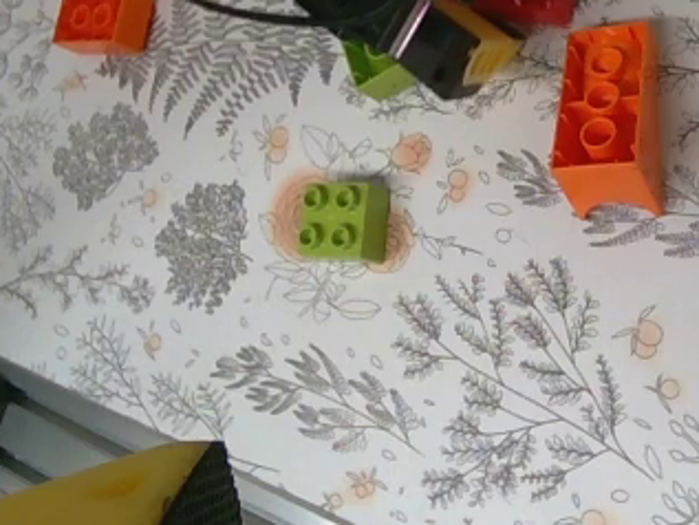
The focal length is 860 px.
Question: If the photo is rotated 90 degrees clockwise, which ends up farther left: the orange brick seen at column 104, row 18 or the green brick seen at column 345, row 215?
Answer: the green brick

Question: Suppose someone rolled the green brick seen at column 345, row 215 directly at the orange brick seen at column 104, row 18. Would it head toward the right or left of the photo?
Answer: left

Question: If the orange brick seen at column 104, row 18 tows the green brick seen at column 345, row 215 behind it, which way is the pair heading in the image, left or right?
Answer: left

